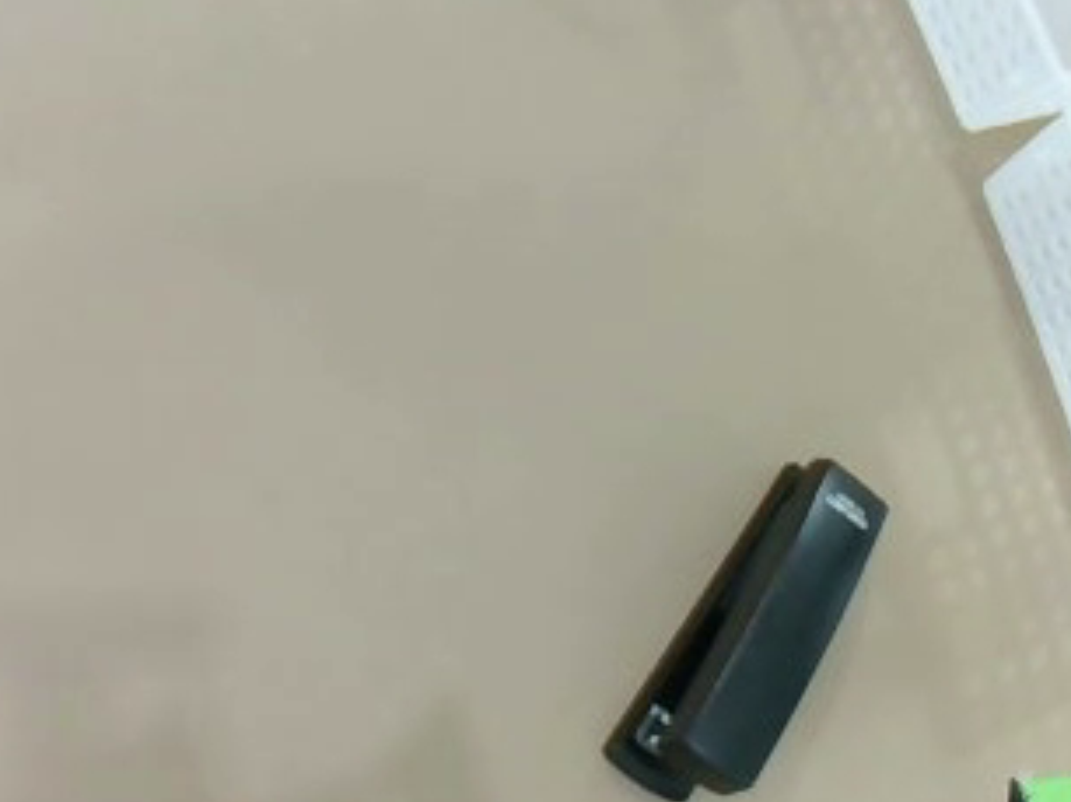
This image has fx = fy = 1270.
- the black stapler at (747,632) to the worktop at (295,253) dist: 0.19 m
